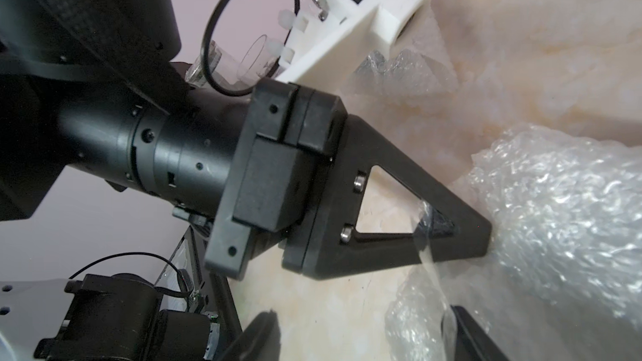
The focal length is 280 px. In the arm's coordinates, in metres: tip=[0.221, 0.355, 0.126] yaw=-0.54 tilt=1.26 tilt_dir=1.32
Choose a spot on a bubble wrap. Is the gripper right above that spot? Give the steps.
Bubble wrap: pixel (621, 293)
Where the gripper would land: (431, 348)
Offset right in the picture ≈ 0.069 m
Offset up in the picture ≈ 0.010 m
Picture right, in the arm's axes = (cos(yaw), sin(yaw)) = (cos(-0.54), sin(-0.54)) = (0.858, -0.514)
Picture up, in the arm's axes = (-sin(yaw), cos(yaw)) = (0.514, 0.858)
Move = offset right × picture right + offset up × picture up = 0.069 × (0.858, -0.514) + 0.010 × (0.514, 0.858) = (0.064, -0.027) m
Target = tip + move = (0.221, 0.355) + (0.064, -0.027) = (0.285, 0.328) m
Length of the move = √(0.064² + (-0.027)²) = 0.069 m
Lined up (within 0.02 m)? 0.069 ≥ 0.02, so no
